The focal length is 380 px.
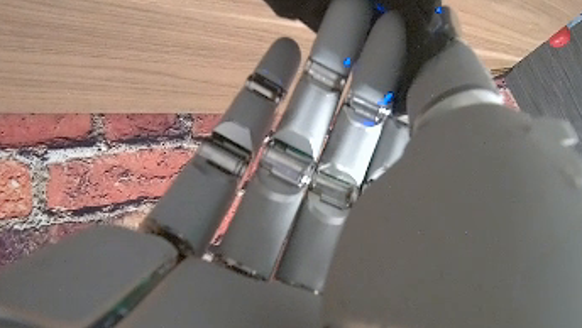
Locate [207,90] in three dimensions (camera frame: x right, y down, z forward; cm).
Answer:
(-10.0, -8.2, 48.5)

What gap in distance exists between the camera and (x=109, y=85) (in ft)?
1.43

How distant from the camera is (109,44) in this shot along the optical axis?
38.6 cm

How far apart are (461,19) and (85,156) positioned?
0.48 metres

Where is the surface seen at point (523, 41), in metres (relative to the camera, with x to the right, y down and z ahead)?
(0.371, -0.179, 0.575)

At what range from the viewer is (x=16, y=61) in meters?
0.38

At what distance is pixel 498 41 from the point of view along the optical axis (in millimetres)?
556

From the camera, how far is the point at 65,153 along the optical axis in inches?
17.43

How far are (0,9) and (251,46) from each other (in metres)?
0.21

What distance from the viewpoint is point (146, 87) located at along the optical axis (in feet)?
1.48

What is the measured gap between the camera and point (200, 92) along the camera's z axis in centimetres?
48.5

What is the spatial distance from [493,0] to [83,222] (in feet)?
1.77

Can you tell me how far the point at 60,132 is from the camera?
1.479 feet

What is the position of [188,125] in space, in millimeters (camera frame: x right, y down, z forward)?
(-129, -43, 510)

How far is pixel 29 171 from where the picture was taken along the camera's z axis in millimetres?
424
